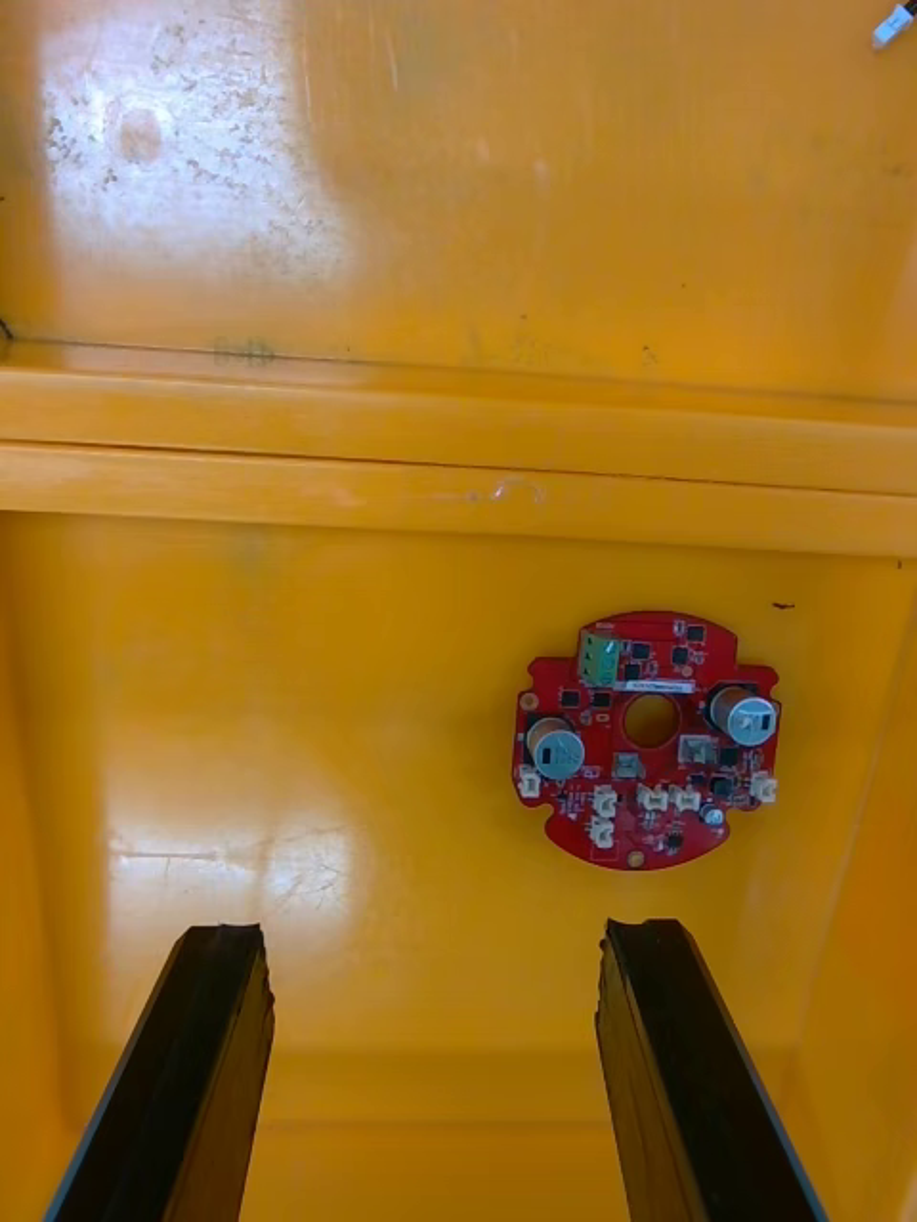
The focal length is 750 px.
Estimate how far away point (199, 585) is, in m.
0.24
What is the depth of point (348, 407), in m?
0.16
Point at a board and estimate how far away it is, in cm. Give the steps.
Location: (644, 739)
Opposite edges: (516, 733), (775, 747)
Apparent size = √((775 - 516)² + (747 - 733)²) = 259 px
True size ≈ 9.0 cm
Distance from the camera = focal length × true size / apparent size = 750 × 9.0 / 259 = 26.1 cm
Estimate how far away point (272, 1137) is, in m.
0.31
